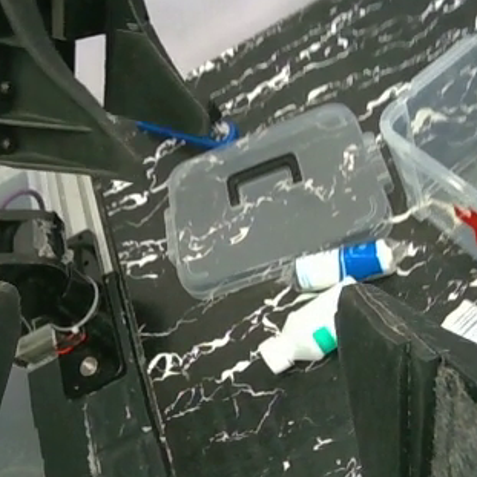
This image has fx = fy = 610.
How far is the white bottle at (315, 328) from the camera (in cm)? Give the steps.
True size ≈ 4.2 cm
Endpoints: (301, 308), (330, 351)
Size in the image = √((330 − 301)² + (351 − 308)²) = 52 px
Depth = focal length × true size ÷ size in the image = 610 × 4.2 ÷ 52 = 49.3 cm
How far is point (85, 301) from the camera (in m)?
0.610
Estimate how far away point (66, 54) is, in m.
0.355
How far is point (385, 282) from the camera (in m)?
0.535
